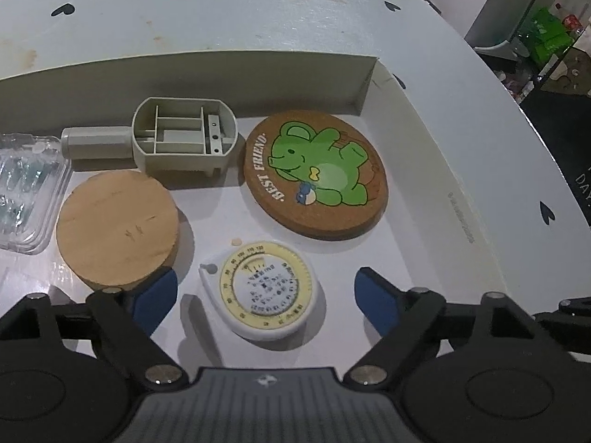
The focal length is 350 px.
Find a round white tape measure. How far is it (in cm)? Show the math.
Location: (262, 288)
Edges: (218, 312), (311, 268)
Apparent size = √((311 - 218)² + (312 - 268)²) = 103 px
Real size ≈ 5.1 cm
Distance from the camera = focal length · real size / apparent size = 350 · 5.1 / 103 = 17.3 cm
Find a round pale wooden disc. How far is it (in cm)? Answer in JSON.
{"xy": [117, 225], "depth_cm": 16.5}
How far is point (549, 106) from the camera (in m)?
1.048
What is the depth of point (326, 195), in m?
0.209
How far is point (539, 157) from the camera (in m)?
0.308
